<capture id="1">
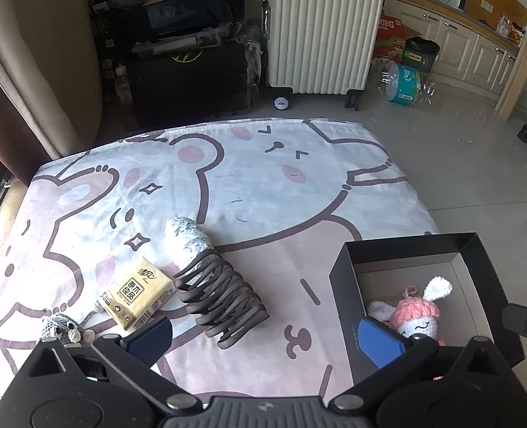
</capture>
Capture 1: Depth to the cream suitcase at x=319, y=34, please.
0.741 m
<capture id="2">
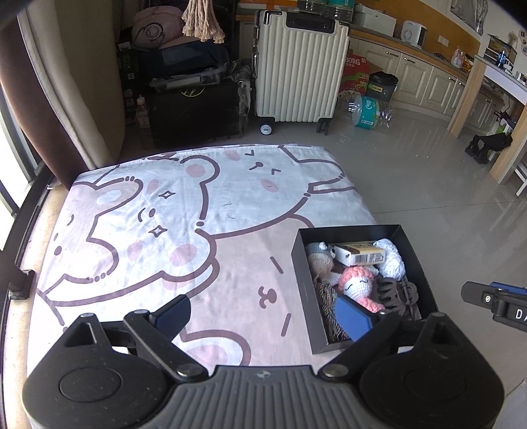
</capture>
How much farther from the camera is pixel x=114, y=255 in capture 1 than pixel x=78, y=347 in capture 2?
0.272 m
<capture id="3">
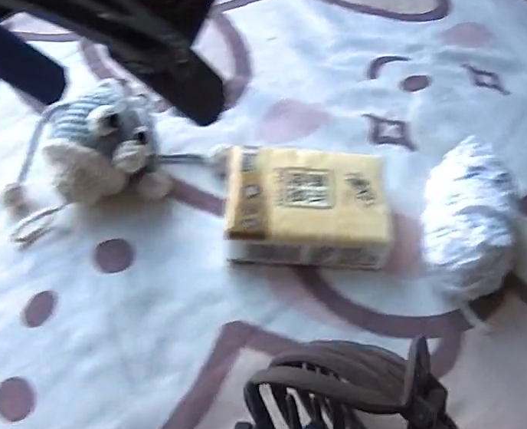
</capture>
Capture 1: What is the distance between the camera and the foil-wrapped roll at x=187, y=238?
0.302 m
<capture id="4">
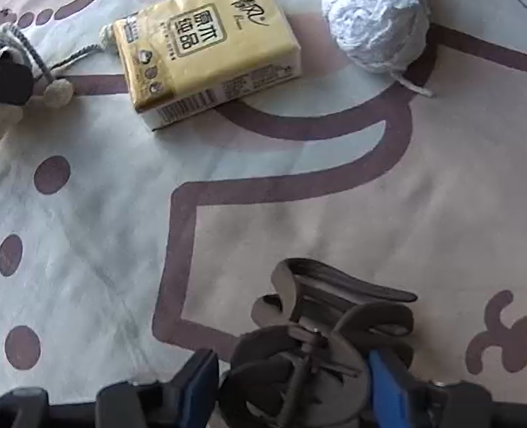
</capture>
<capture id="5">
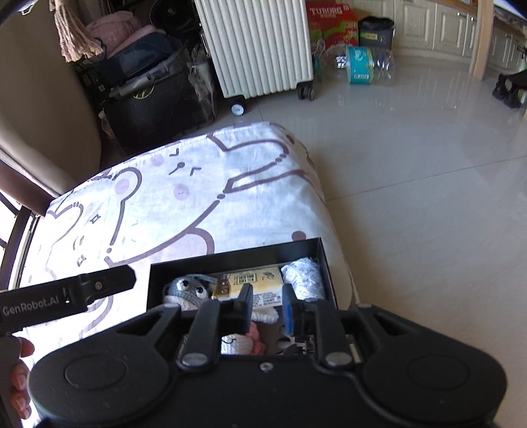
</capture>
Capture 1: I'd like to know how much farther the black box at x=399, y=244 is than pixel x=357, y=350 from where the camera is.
0.048 m
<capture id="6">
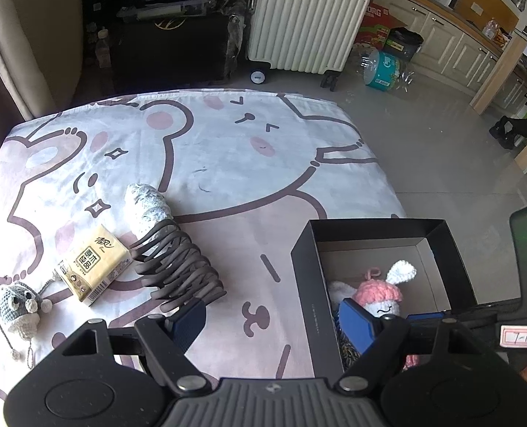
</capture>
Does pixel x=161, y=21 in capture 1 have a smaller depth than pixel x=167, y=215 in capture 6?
No
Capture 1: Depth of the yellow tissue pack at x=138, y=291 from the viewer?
0.272 m
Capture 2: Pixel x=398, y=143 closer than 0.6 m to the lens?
No
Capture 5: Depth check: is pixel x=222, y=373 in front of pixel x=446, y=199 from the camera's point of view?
Yes
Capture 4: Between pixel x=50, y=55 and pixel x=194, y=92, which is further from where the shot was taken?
Pixel x=50, y=55
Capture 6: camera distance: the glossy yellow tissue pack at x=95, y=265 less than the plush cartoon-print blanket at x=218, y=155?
Yes
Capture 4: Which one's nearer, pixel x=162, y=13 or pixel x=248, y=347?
Pixel x=248, y=347
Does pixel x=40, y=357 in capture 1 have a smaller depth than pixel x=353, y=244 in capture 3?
Yes
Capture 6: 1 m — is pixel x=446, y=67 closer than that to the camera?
No
